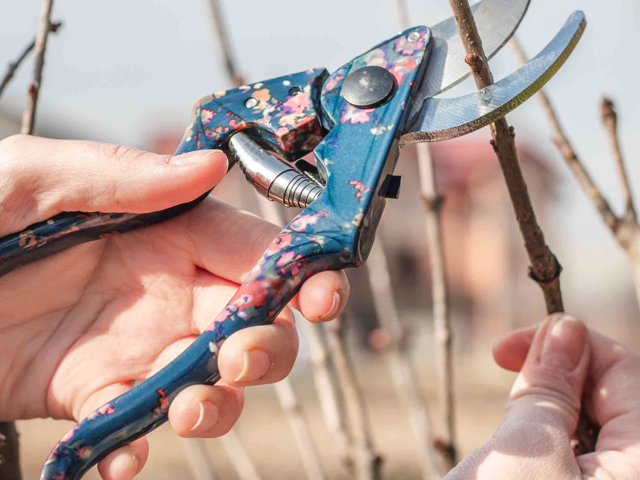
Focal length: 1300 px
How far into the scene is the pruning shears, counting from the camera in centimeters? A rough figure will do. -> 37
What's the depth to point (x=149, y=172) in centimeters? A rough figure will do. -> 36
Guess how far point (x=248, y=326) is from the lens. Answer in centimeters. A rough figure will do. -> 33
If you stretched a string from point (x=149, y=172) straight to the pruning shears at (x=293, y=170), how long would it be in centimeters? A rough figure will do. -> 4
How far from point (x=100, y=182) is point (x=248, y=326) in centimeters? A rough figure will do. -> 6
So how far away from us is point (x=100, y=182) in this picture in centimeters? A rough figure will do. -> 36
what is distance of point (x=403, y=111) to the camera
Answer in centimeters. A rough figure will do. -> 36
